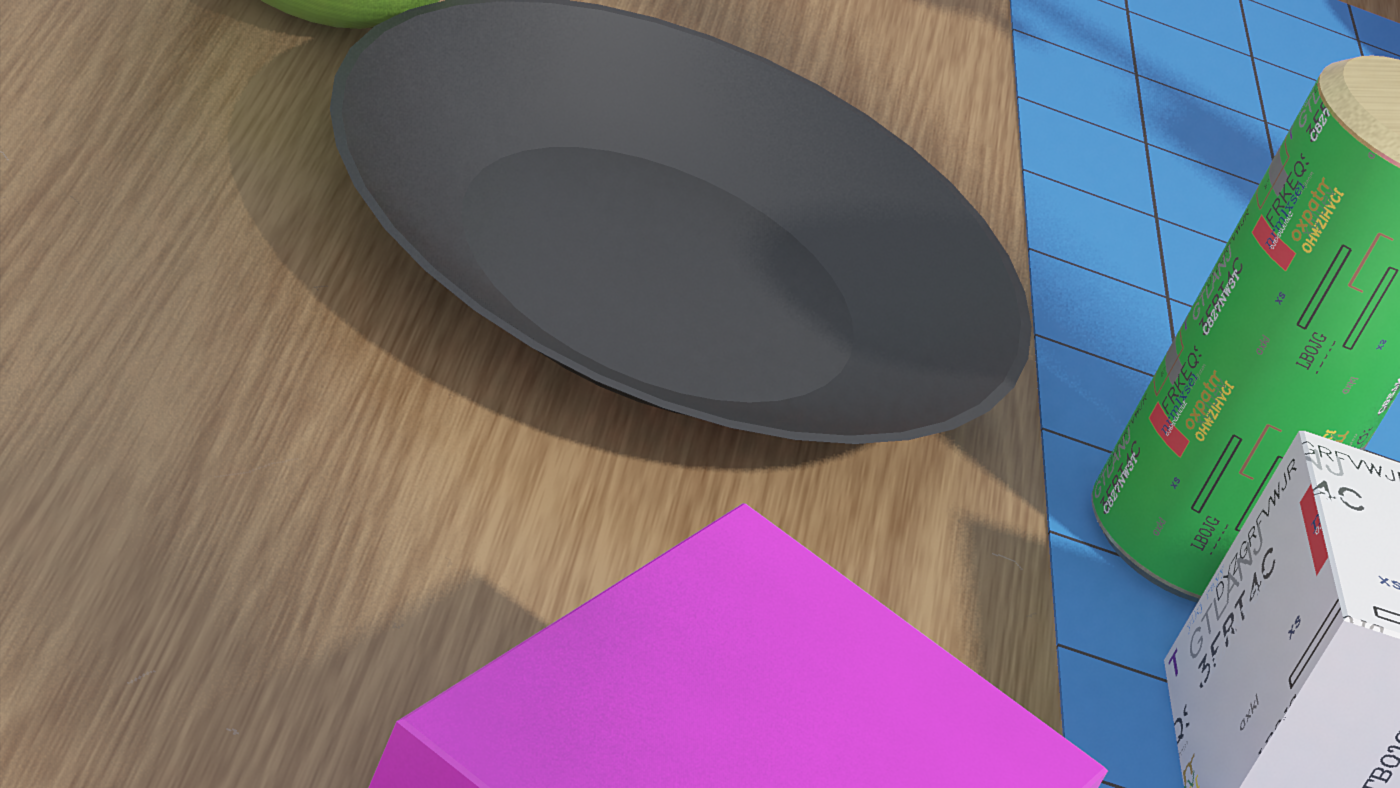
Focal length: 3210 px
Q1. Camera distance of the can near (1271, 338) (millimeters)? Just the number.
A1. 748

Q2. What is the depth value of the plate near (681, 220) (millimeters)? Just the number.
A2. 842

Q3. In this picture, how far from the camera is the spot at (564, 545) (millimeters)? Just the number.
A3. 716

Q4. Could you figure out which of the spot at (454, 200) and the spot at (179, 584) is farther away?
A4. spot at (454, 200)

Q5. How far does the camera sit from the spot at (813, 390) (millimeters)? Just the number.
A5. 799

Q6. At what distance from the camera does the spot at (363, 145) appear (millimeters)? Just the number.
A6. 780

Q7. Distance of the spot at (1322, 193) from the lens (millimeters)? Just the number.
A7. 731

